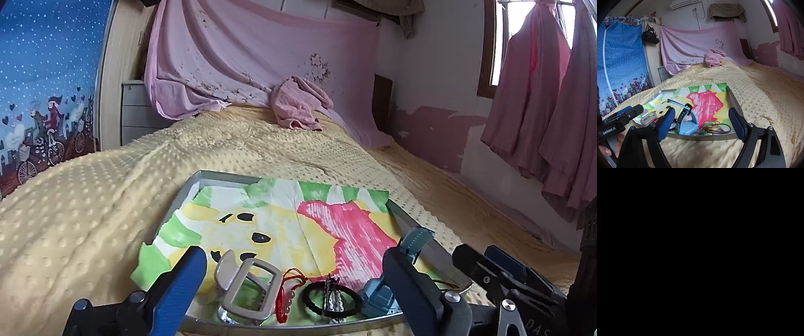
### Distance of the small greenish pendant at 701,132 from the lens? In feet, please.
0.5 feet

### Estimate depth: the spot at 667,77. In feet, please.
4.6 feet

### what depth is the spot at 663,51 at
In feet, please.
4.5 feet

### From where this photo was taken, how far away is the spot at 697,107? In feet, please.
0.9 feet

